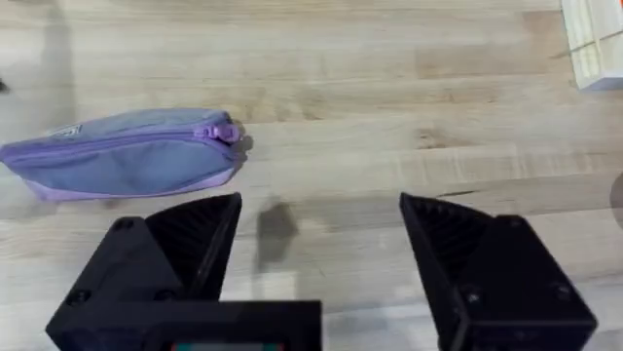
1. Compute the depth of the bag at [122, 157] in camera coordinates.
about 32.9 centimetres
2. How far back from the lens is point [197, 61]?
about 43.8 centimetres
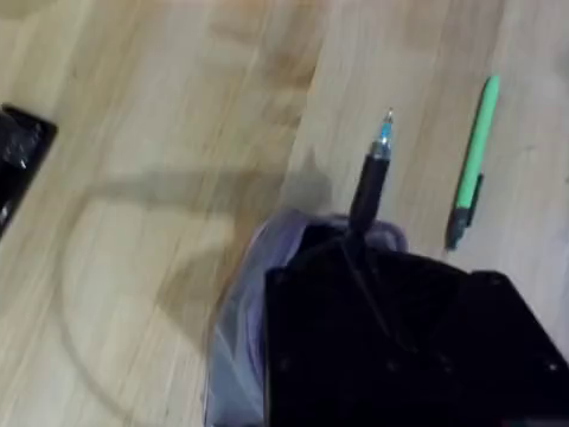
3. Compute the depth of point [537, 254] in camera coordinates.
about 34.8 centimetres
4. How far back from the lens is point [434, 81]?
about 35.7 centimetres
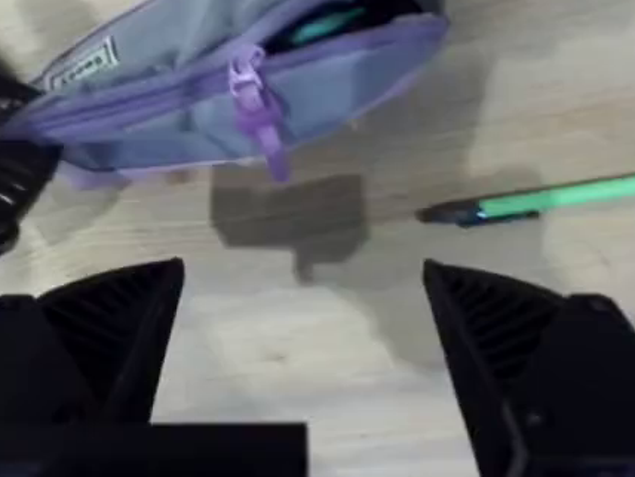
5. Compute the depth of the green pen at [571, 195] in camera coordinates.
about 30.1 centimetres
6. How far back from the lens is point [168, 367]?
about 35.7 centimetres
